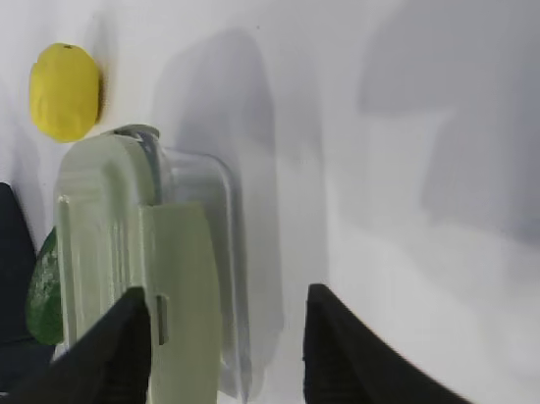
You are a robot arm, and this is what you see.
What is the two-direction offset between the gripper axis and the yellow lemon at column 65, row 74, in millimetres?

96 millimetres left, then 30 millimetres up

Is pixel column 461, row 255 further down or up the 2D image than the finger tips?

up

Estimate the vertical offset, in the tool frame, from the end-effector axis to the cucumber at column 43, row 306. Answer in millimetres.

141 millimetres down

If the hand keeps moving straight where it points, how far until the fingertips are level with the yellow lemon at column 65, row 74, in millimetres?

approximately 222 millimetres

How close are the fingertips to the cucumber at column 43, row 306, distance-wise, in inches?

approximately 11.4 inches

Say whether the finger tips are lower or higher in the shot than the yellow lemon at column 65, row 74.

lower

